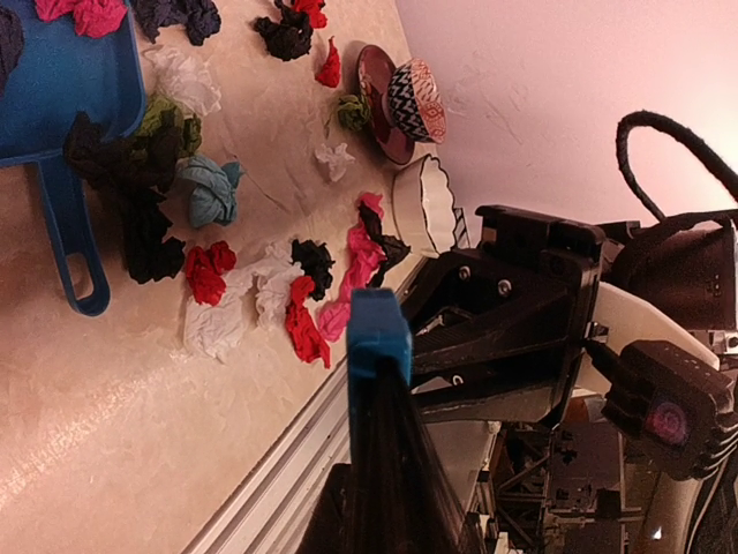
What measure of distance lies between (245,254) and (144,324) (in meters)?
0.093

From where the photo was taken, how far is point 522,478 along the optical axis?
10.626 feet

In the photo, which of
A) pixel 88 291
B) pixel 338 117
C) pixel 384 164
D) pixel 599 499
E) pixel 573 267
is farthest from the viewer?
pixel 599 499

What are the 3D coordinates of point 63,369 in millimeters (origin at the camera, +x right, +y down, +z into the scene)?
(-145, 44, 152)

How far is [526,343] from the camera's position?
13.6 centimetres

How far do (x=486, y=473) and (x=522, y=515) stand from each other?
9.104 ft

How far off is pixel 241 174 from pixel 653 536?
3898 millimetres

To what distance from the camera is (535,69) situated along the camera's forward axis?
24.40 inches

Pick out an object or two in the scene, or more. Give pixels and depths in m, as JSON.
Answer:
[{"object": "blue dustpan", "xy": [81, 81], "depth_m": 0.159}]

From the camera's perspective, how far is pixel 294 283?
10.70 inches

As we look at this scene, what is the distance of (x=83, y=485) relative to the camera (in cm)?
14.8

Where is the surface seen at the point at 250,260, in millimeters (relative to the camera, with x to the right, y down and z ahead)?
(-84, -12, 278)

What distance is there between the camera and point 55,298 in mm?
152

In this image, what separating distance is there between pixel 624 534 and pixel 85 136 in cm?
363.7

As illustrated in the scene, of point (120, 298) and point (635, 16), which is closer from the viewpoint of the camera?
point (120, 298)

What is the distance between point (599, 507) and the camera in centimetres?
264.4

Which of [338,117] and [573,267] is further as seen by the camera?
[338,117]

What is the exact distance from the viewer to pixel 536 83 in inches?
24.84
